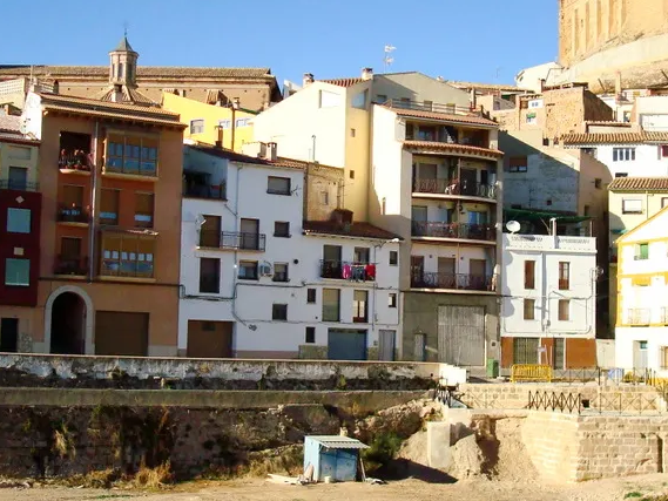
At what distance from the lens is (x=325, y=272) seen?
1861 inches

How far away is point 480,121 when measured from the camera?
54.0 metres

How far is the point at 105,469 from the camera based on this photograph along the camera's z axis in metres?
33.9

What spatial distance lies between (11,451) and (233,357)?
13097 millimetres

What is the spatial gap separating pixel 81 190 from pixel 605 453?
69.0 ft

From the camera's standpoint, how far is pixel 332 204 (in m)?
51.6

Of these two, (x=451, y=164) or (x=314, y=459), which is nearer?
(x=314, y=459)

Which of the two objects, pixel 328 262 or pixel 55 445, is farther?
pixel 328 262

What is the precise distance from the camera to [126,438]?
113ft

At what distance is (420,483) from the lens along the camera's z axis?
35.3 m

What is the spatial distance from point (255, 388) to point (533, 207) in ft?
77.4

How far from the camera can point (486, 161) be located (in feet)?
172

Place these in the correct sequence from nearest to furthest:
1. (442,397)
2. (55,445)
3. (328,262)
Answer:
(55,445), (442,397), (328,262)

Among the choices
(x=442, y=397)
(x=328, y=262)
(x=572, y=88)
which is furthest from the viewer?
(x=572, y=88)

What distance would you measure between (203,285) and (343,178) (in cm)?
1010

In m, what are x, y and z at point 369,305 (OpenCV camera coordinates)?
(1.46, 2.28, 48.12)

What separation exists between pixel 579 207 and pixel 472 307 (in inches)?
431

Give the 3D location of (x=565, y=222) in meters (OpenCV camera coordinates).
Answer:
(11.27, -1.37, 56.38)

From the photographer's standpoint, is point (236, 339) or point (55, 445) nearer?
point (55, 445)

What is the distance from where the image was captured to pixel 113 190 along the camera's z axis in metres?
43.8

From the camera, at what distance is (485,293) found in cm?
4992

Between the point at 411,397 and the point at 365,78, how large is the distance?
2244 centimetres

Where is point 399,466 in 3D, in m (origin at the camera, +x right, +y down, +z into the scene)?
(2.12, 6.94, 37.51)
